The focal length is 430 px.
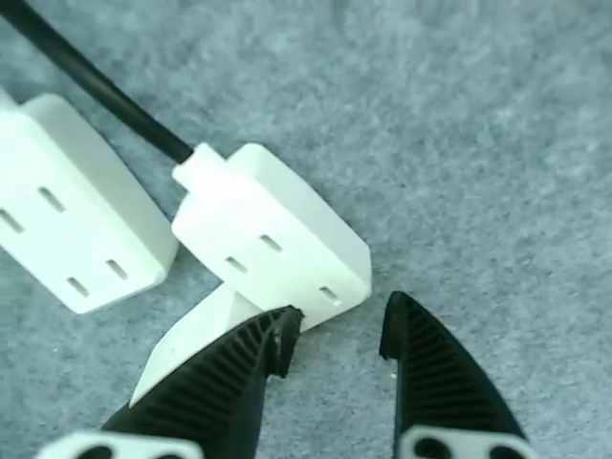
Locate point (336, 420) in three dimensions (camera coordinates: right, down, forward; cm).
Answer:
(1.1, 10.1, 22.9)

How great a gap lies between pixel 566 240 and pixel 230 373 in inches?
5.75

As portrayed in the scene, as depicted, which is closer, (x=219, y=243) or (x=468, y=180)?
(x=219, y=243)

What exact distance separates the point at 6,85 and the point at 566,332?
24.4 cm

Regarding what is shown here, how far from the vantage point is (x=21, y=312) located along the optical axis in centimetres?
18.2

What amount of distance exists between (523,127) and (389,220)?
0.188 ft

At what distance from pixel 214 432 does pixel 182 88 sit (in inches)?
4.25

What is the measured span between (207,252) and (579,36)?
13.9 centimetres

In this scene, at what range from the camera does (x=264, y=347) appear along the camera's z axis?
0.110 m

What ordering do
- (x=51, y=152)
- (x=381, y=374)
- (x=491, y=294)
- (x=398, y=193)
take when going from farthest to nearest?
(x=381, y=374)
(x=491, y=294)
(x=398, y=193)
(x=51, y=152)

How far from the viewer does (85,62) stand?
132 mm

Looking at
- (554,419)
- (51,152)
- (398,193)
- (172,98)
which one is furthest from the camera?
(554,419)

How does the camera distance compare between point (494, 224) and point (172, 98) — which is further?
point (494, 224)

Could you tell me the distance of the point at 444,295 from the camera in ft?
0.620

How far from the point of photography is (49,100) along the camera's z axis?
0.425 feet

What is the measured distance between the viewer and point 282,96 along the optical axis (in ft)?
0.476

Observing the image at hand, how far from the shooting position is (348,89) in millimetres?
144

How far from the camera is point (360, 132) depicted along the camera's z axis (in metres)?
0.152

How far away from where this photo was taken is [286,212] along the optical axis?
5.31 inches

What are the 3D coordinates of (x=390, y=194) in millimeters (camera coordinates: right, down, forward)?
(28, -13, 164)

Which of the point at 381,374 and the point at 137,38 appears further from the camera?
the point at 381,374

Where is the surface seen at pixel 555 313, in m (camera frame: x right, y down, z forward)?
(0.107, 0.038, 0.194)

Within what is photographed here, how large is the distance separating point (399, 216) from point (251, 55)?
8.0 centimetres
